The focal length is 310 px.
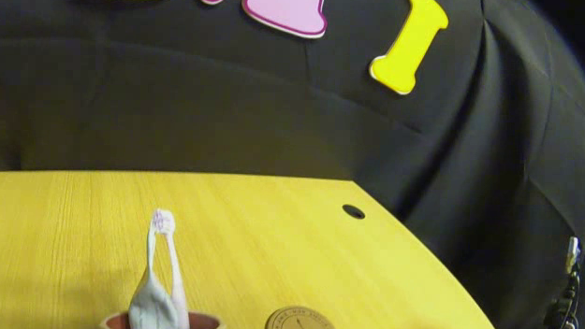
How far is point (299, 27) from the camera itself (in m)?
0.428

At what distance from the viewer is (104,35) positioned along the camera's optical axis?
28.5 centimetres

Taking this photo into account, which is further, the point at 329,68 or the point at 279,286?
the point at 329,68

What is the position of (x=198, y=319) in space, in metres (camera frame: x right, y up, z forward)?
(-0.051, -0.106, 0.153)

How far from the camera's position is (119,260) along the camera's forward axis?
0.889 feet

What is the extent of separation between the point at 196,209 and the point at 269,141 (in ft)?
0.659

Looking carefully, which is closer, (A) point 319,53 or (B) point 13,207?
(B) point 13,207

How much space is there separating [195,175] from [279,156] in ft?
0.554

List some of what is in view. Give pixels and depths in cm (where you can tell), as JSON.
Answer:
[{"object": "toothpaste", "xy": [151, 307], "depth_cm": 13.0}, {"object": "toothbrush", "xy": [165, 220]}]

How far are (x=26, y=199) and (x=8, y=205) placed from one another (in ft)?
0.094

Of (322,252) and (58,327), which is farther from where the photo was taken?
(322,252)

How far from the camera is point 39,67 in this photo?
256 millimetres

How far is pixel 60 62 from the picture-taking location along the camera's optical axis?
269mm

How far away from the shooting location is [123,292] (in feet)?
0.770

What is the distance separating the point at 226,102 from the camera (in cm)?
44.6

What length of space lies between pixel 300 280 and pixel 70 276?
279 mm

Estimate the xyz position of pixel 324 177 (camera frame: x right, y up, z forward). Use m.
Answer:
(0.075, -0.030, 0.700)

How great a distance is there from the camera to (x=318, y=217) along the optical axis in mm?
542
